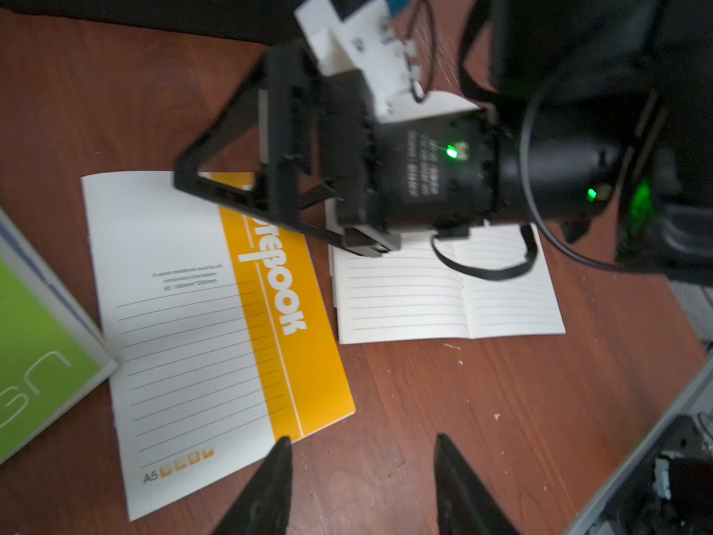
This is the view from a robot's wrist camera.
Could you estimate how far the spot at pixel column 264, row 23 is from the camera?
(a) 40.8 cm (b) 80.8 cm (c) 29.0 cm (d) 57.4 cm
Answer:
c
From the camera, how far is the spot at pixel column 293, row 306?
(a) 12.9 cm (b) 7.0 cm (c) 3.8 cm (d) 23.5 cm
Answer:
d
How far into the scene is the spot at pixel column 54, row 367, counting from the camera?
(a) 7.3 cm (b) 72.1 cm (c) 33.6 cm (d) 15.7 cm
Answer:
d
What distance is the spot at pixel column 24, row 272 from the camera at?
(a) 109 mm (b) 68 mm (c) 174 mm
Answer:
c
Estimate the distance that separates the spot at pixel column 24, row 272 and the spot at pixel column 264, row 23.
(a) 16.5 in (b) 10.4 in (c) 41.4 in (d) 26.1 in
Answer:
b
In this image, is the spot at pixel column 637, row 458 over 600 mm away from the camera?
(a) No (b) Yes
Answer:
a
